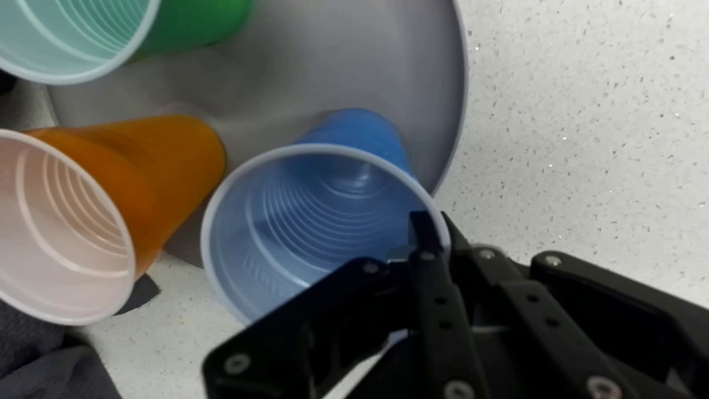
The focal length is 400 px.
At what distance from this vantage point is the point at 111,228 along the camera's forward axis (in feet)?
0.730

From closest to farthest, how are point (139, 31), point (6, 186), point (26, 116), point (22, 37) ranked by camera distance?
point (139, 31) → point (22, 37) → point (6, 186) → point (26, 116)

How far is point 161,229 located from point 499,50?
20.6 centimetres

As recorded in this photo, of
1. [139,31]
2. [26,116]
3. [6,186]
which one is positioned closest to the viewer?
[139,31]

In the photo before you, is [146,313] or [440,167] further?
[146,313]

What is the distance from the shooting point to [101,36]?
7.26 inches

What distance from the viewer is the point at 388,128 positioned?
24.1cm

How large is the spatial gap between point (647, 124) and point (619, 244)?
0.264 ft

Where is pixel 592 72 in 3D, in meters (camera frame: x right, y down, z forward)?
(0.135, -0.070, 0.233)

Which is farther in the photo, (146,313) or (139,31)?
(146,313)

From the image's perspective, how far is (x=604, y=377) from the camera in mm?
71

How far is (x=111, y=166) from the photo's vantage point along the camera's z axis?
0.167 meters

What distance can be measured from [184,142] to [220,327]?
0.583 feet

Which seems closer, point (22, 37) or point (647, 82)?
point (22, 37)

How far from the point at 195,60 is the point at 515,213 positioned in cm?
22.9

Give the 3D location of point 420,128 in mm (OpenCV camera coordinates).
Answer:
(39, -41, 251)

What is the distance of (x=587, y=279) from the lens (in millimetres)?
113

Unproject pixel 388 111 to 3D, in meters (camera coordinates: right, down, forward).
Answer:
(0.019, -0.052, 0.251)

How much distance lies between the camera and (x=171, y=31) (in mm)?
152

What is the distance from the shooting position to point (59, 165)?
0.200m

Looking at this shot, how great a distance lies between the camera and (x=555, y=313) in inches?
3.50

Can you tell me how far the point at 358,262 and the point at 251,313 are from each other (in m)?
0.067

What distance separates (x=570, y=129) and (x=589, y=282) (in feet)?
0.531
